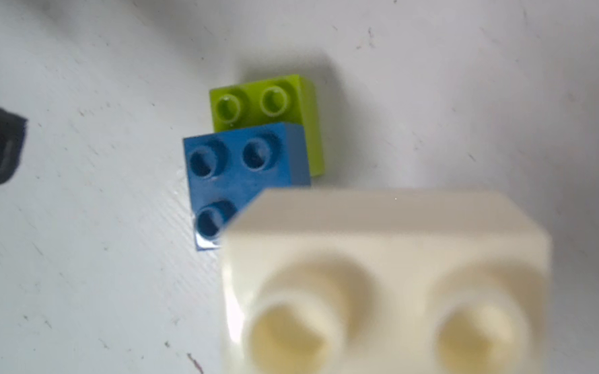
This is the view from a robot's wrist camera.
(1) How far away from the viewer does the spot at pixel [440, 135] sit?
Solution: 15.1 cm
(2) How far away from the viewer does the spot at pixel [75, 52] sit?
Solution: 19.1 cm
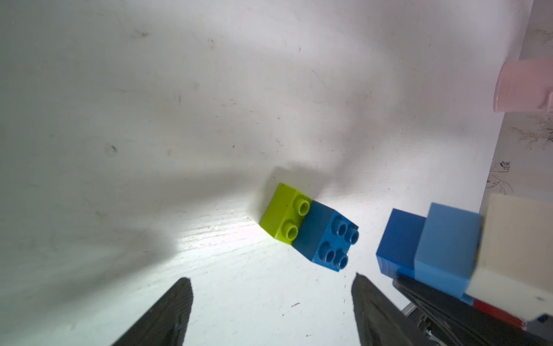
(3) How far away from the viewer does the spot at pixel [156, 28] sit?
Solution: 8.4 cm
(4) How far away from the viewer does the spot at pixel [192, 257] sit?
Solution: 11.5 cm
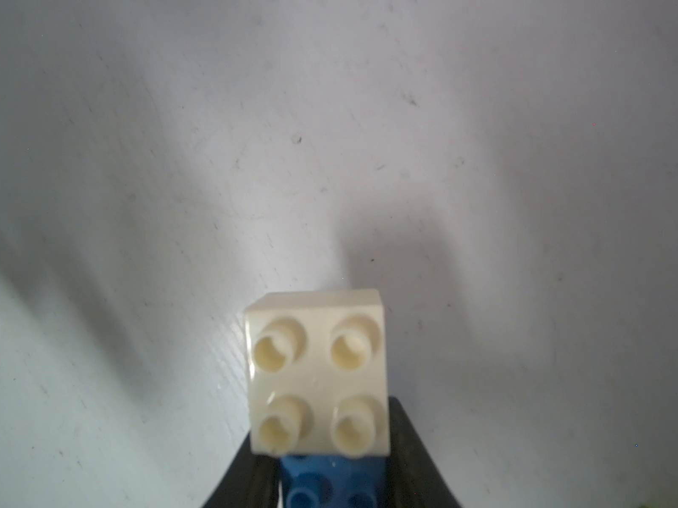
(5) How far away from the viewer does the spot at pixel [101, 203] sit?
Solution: 9.6 cm
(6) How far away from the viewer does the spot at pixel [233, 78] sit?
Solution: 9.0 cm
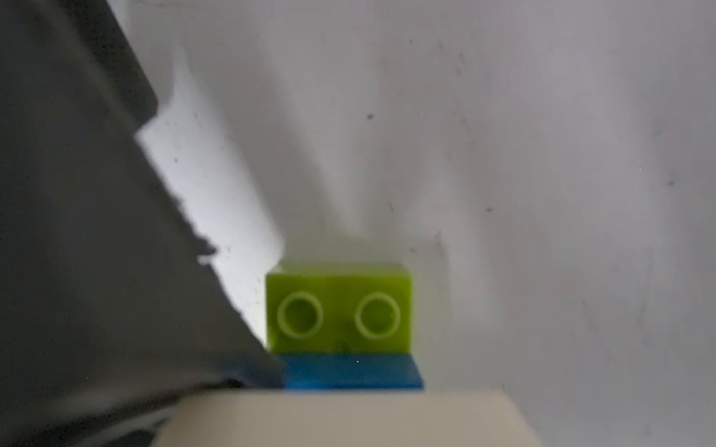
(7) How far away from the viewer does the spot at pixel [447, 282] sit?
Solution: 13.3 cm
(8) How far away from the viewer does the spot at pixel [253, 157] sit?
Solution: 12.9 cm
